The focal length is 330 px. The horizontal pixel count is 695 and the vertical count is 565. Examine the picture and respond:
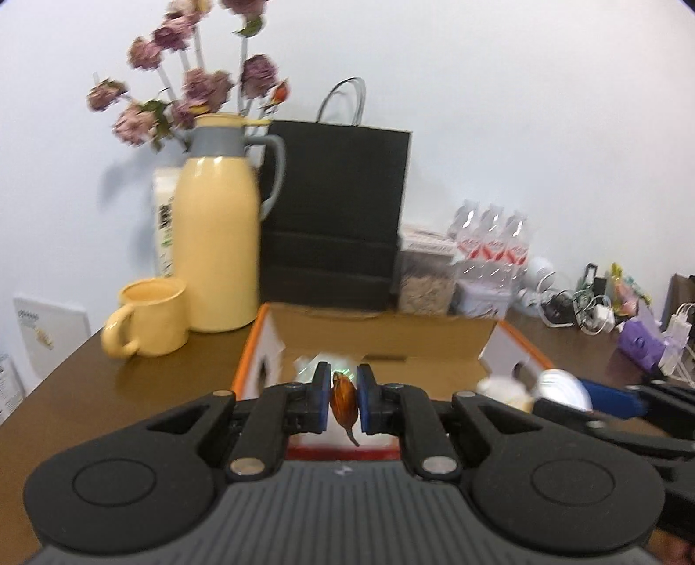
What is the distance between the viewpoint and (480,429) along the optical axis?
2.76 inches

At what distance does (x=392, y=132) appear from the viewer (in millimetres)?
506

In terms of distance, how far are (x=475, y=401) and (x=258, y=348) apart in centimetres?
26.2

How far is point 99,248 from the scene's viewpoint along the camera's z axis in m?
0.663

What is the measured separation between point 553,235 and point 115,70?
3.773 ft

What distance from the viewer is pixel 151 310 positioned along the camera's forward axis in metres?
0.350

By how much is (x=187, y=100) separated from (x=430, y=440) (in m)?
0.517

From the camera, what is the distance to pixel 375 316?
16.40 inches

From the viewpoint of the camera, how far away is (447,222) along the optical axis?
2.207ft

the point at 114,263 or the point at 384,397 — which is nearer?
the point at 384,397

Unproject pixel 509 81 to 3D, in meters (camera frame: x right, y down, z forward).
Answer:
(0.363, -0.452, 0.568)

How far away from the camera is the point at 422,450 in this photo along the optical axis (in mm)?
65

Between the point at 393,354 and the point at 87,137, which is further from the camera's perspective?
the point at 87,137

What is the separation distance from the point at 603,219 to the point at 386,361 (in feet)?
2.389

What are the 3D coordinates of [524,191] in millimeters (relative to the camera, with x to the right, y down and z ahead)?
(402, -208, 650)

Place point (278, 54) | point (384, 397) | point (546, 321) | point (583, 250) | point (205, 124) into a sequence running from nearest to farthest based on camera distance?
point (384, 397) < point (205, 124) < point (278, 54) < point (546, 321) < point (583, 250)

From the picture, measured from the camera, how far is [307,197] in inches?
21.68

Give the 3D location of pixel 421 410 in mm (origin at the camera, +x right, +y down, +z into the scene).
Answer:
(21, 35, 85)

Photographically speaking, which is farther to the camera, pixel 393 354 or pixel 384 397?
pixel 393 354

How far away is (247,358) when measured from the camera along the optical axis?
27.7cm

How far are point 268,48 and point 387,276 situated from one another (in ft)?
1.747

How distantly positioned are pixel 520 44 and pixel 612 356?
717 mm

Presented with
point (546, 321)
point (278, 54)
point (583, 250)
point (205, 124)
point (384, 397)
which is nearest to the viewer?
point (384, 397)
